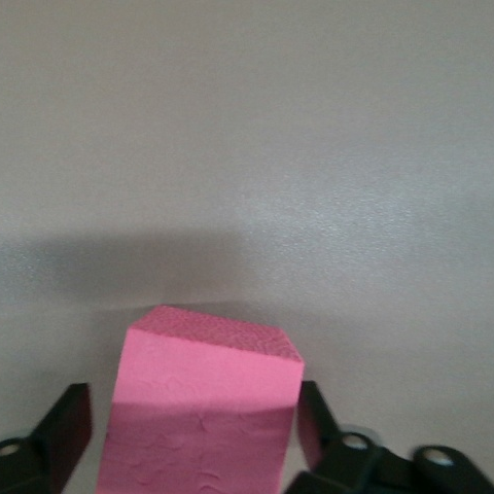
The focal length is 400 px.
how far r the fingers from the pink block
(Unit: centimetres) 3.9
